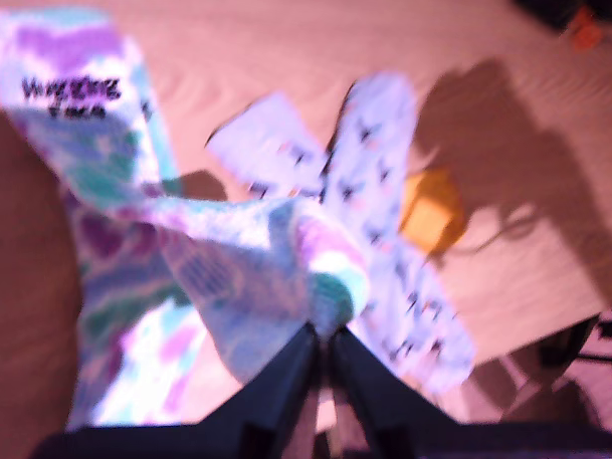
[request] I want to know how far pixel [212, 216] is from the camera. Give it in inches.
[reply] 7.2 in
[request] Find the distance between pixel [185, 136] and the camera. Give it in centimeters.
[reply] 33.4 cm
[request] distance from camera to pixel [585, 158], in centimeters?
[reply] 55.8 cm
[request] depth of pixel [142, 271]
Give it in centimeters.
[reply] 29.7 cm
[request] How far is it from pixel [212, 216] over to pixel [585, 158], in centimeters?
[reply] 54.0 cm
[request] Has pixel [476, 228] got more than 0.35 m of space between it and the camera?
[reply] yes
